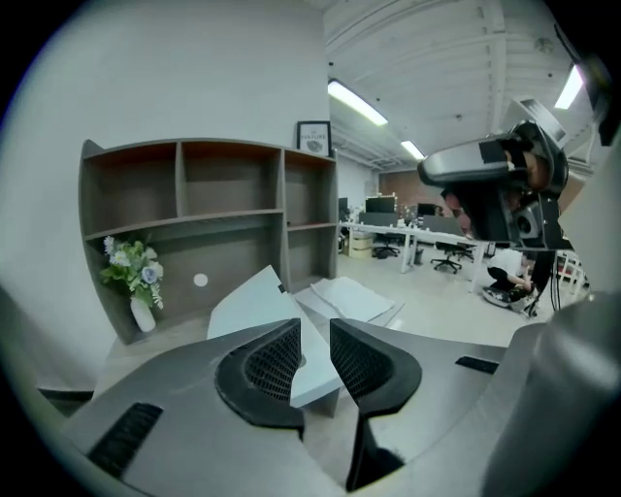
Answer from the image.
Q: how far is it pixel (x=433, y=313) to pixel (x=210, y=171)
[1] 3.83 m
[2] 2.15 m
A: [2] 2.15 m
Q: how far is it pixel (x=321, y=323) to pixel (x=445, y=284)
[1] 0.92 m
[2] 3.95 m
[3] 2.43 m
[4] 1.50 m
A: [3] 2.43 m
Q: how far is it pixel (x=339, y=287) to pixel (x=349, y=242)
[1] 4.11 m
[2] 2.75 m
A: [2] 2.75 m
